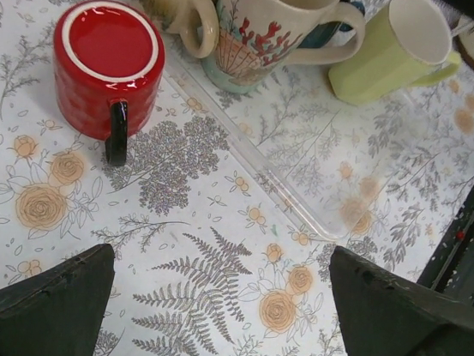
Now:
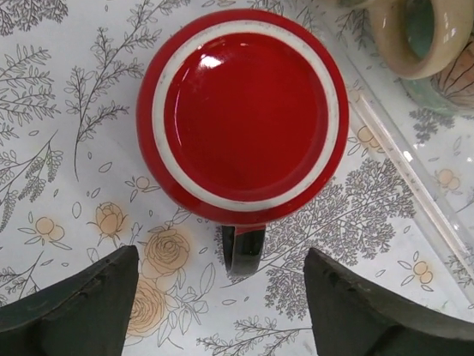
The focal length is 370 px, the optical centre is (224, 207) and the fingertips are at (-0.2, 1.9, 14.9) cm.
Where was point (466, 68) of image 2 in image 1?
[224, 46]
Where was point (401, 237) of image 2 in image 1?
[223, 161]
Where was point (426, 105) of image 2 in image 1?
[221, 84]
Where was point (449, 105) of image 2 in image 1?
[229, 78]
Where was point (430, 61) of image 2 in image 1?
[204, 43]
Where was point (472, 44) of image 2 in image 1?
[221, 32]
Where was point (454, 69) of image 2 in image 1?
[221, 50]
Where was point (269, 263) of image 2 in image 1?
[140, 177]
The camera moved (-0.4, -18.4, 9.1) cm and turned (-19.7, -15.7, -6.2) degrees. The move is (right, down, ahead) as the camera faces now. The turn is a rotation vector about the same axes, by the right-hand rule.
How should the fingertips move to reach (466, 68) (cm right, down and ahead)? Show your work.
Same point in image 1: (224, 46)
Lens distortion: small
Corrected for the turn = (224, 46) rotated by (19.7, 15.7, 6.2) degrees = (375, -149)
Parallax in y = -149 - 68 = -217 px
Pixels from centre = -149 - 207 = -356 px
Depth = (focal length × move down - pixels from centre × move ahead) / parallax = (370 × (-18.4) - (-356) × 9.1) / (-217) = (-6808 - (-3239.6)) / (-217) = -3568.4 / (-217) = 16.4 cm
Right of the camera ≈ 10.9 cm
Down from the camera ≈ -6.3 cm
From the fingertips = (right, down, depth) - fingertips = (10.9, -6.3, 16.4) - (-0.2, 1.9, 14.9) = (11.1, -8.2, 1.5) cm
Between the fingers? no
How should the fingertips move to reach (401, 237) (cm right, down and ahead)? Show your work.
Same point in image 1: (223, 161)
Lens distortion: small
Corrected for the turn = (223, 161) rotated by (19.7, 15.7, 6.2) degrees = (347, 21)
Parallax in y = 21 - 237 = -216 px
Pixels from centre = 21 - 207 = -186 px
Depth = (focal length × move down - pixels from centre × move ahead) / parallax = (370 × (-18.4) - (-186) × 9.1) / (-216) = (-6808 - (-1692.6)) / (-216) = -5115.4 / (-216) = 23.7 cm
Right of the camera = (x - centre x) × depth / focal length = (401 - 224) × 23.7 / 370 = 11.3 cm
Down from the camera = (y - centre y) × depth / focal length = (237 - 207) × 23.7 / 370 = 1.9 cm
From the fingertips = (right, down, depth) - fingertips = (11.3, 1.9, 23.7) - (-0.2, 1.9, 14.9) = (11.5, 0.0, 8.8) cm
Between the fingers? no
